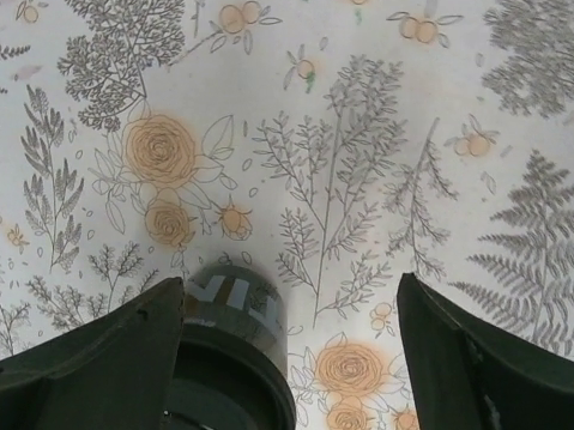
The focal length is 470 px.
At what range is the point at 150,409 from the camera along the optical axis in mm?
114

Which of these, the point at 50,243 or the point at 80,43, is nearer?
the point at 80,43

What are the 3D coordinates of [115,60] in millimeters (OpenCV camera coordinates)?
(-87, -78, 240)

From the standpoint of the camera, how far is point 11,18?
239 millimetres

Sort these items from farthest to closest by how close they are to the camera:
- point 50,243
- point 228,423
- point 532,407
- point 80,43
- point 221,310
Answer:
point 50,243, point 80,43, point 221,310, point 228,423, point 532,407

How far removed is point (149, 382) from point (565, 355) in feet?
0.83

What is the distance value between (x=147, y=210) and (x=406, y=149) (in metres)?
0.15

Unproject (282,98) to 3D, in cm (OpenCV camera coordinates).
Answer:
(-0.2, -5.8, 23.7)

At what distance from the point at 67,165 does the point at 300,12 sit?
0.15 m

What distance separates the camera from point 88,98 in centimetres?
24.9

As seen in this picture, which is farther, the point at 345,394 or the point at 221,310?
the point at 345,394

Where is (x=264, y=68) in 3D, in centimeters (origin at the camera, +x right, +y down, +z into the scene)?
(-1.1, -7.2, 23.3)

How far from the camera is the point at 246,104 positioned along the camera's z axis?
0.789 feet

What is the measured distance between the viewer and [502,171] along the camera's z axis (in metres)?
0.24

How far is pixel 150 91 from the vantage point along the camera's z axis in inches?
9.60

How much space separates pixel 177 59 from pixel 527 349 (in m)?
0.21

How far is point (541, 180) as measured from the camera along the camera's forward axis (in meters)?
0.24

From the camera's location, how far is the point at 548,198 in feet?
0.78

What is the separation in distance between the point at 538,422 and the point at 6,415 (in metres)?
0.07

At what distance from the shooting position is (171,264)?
0.28 meters

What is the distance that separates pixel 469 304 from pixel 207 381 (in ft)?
0.53

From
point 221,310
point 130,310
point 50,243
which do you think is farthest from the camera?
point 50,243
